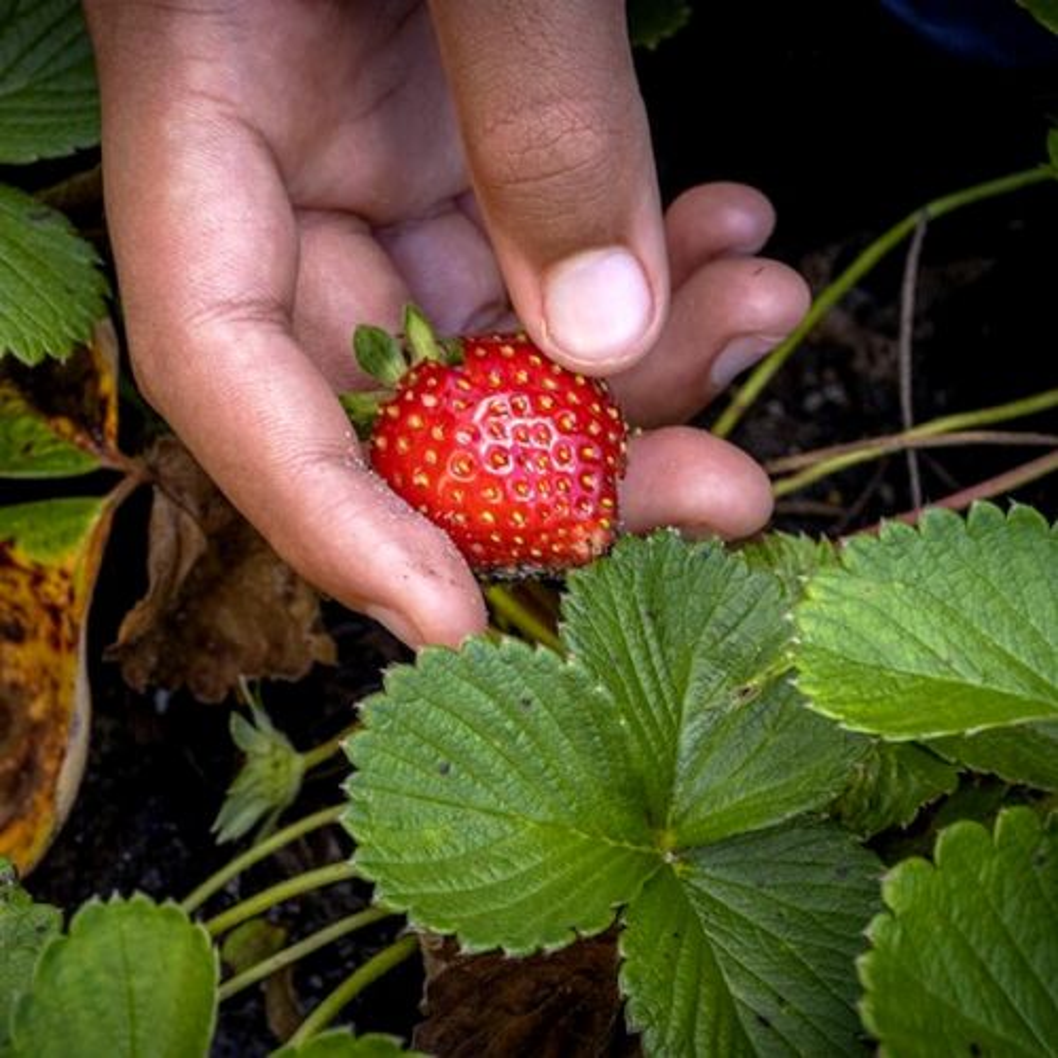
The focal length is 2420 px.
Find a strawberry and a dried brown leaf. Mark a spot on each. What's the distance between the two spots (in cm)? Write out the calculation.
Strawberry: pixel (498, 447), depth ~ 29.3 cm
Dried brown leaf: pixel (214, 595), depth ~ 34.1 cm
Offset in the image plane ~ 4.5 cm
Depth offset = 34.1 - 29.3 = 4.8 cm
Total distance = sqrt(offset in the image plane**2 + depth offset**2) = sqrt(4.5**2 + 4.8**2) = 6.6 cm
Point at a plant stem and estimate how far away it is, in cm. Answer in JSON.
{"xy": [301, 951], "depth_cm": 31.7}
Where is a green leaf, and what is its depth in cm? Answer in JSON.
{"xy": [498, 798], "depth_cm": 26.7}
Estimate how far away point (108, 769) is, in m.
0.35
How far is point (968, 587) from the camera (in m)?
0.26
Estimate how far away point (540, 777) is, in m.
0.27
